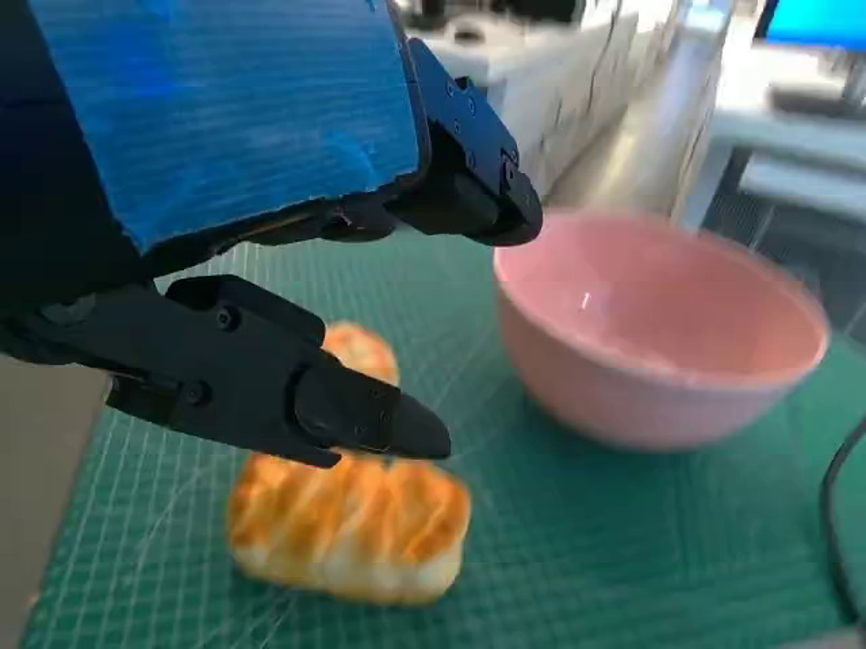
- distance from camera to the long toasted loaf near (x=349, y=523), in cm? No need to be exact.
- 22 cm
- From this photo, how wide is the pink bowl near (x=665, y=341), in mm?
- 177 mm
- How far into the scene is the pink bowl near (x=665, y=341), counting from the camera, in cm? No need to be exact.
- 41 cm
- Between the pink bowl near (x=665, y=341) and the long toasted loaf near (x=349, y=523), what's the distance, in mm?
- 296 mm
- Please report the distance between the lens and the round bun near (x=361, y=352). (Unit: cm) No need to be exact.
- 32 cm
